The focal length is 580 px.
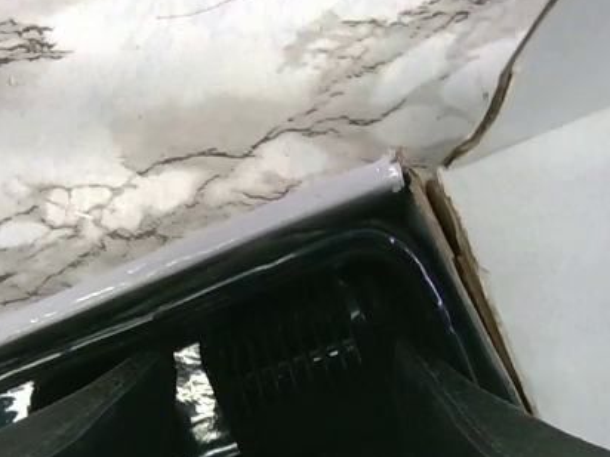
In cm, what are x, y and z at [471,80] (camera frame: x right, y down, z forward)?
(4.9, -4.3, 17.6)

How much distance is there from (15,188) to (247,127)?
8.0 centimetres

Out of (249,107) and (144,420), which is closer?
(144,420)

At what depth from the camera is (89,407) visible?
96mm

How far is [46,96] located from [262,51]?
7.2 centimetres

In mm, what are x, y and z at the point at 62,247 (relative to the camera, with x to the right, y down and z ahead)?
(-79, 6, 189)

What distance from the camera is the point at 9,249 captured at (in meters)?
0.191

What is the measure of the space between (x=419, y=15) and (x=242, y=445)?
136mm

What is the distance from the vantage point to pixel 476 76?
176mm

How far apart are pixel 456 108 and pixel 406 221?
6.9 centimetres

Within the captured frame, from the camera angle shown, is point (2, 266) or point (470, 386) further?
point (2, 266)

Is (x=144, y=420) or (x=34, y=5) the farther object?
(x=34, y=5)

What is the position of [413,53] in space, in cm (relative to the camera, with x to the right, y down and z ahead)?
(3.2, -5.2, 17.8)

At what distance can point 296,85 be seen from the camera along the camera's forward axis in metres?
0.182

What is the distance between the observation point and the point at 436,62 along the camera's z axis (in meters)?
0.177

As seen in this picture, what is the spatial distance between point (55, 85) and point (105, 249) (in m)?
0.055

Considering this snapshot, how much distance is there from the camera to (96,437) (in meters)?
0.088

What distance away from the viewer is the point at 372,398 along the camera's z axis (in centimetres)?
15.4

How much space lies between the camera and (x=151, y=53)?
0.614 ft

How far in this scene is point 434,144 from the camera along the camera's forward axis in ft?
0.578

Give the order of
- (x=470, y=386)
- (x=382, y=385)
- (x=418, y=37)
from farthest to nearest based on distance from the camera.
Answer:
(x=418, y=37), (x=382, y=385), (x=470, y=386)

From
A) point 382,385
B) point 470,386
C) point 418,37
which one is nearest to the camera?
point 470,386

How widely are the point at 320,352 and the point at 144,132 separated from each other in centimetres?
9.0
